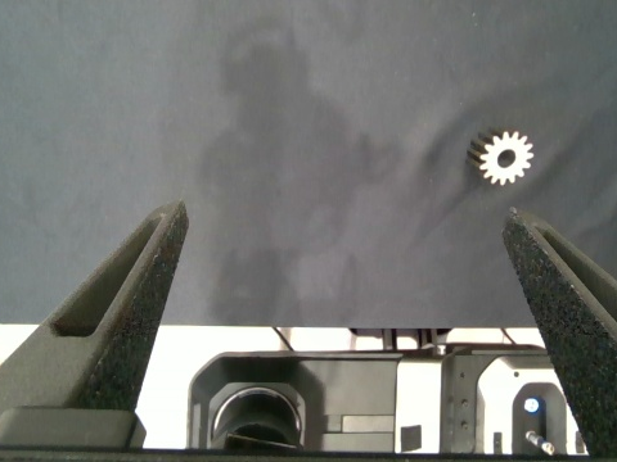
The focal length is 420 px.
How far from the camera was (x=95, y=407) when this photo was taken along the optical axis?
0.236 feet

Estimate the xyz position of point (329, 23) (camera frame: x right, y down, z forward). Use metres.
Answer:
(0.015, -0.147, 0.294)

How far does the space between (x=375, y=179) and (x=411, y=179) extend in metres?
0.030

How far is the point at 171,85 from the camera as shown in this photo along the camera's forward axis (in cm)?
30.4

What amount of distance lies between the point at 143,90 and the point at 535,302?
292 mm

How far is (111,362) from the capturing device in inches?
3.02

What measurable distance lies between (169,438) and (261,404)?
0.146 meters

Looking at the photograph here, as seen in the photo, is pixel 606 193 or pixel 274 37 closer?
pixel 274 37

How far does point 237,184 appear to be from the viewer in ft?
1.108

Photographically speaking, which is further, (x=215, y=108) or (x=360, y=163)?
(x=360, y=163)

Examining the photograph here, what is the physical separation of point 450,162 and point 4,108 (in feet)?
1.123

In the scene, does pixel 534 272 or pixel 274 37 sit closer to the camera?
pixel 534 272

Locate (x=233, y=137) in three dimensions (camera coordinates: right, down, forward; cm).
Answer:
(-5.8, -7.2, 32.3)

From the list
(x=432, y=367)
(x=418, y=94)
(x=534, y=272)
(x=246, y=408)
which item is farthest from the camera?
(x=432, y=367)

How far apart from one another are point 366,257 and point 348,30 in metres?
0.185

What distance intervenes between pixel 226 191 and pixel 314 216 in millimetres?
75

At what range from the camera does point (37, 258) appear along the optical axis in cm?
35.2

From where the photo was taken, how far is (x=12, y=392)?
6.6cm

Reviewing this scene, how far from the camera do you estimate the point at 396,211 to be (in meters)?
0.356

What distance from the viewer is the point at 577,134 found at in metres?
0.339

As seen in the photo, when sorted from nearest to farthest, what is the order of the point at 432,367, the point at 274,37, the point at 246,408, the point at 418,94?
the point at 274,37
the point at 418,94
the point at 246,408
the point at 432,367

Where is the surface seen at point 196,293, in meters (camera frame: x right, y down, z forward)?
(-0.101, 0.056, 0.377)

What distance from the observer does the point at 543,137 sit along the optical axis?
0.338 m
